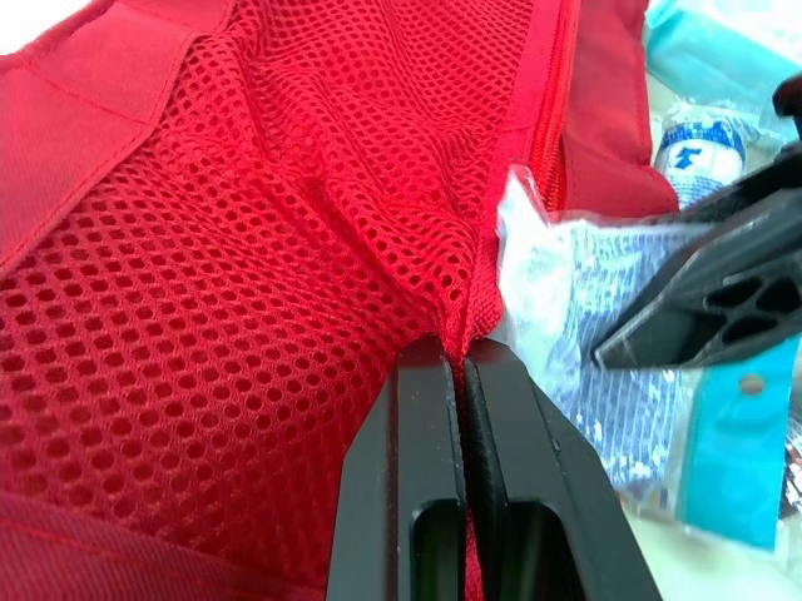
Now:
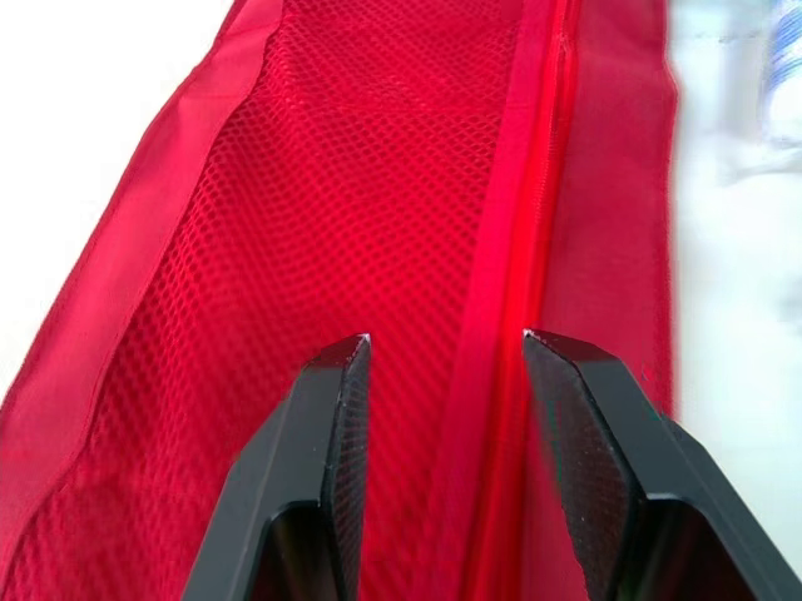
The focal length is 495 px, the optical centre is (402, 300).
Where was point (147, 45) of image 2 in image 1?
out of view
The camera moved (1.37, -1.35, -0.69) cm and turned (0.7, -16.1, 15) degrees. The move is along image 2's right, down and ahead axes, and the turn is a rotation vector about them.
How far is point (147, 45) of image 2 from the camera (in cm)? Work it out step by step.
Same point in image 1: out of view, so can't triangulate
Depth by eye ≈ 22.8 cm
